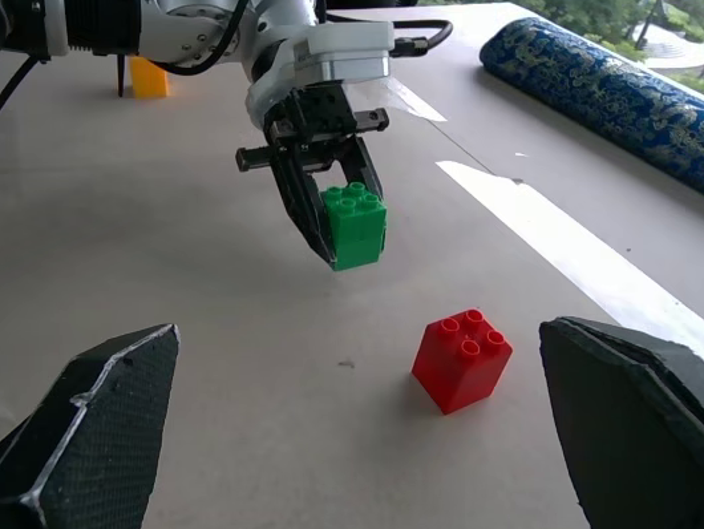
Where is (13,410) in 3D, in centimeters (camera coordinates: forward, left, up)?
(22.9, 15.6, -6.7)

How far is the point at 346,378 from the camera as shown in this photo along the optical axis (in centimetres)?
26.9

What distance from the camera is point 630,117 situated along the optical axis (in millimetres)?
498

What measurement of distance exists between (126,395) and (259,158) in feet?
0.823

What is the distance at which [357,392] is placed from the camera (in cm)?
26.4

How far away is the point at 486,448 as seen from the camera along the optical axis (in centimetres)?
24.8

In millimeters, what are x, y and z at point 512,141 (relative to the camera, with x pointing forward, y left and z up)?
(501, -148, 114)

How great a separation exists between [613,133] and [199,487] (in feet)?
1.580

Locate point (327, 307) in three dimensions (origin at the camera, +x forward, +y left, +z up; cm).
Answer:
(30.6, 1.4, -2.5)

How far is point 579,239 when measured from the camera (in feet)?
1.286

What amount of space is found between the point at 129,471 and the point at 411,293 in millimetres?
260

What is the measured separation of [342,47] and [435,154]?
208 millimetres

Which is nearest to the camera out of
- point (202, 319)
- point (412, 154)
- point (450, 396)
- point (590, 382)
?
point (590, 382)

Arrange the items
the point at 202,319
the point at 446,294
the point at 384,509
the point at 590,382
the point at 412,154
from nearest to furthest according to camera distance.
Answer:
the point at 590,382 < the point at 384,509 < the point at 202,319 < the point at 446,294 < the point at 412,154

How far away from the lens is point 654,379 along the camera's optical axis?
0.072 metres

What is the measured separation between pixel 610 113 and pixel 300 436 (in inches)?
17.28

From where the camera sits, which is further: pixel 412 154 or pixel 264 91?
pixel 412 154

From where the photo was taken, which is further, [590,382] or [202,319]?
[202,319]

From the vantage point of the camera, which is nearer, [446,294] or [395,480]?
[395,480]

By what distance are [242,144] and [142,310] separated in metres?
0.195

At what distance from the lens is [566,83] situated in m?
0.545

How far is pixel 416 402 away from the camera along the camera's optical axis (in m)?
0.264

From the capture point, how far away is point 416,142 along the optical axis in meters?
0.476
